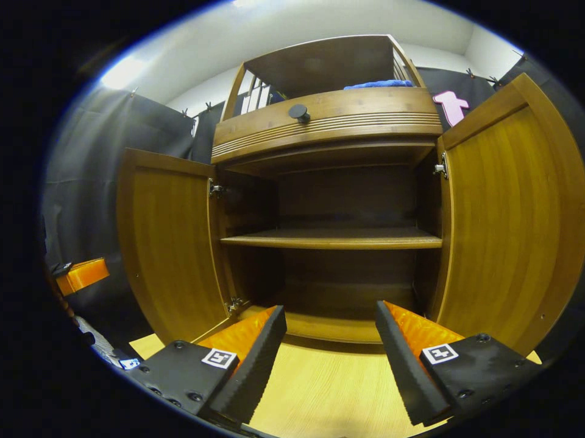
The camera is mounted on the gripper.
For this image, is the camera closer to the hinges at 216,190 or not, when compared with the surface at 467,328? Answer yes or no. no
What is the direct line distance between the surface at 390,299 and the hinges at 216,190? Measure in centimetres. 70.9 cm
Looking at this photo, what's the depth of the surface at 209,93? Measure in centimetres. 139.0 cm
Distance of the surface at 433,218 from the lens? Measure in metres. 0.368 m
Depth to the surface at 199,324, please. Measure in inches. 16.5 in
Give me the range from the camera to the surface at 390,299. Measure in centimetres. 59.0 cm
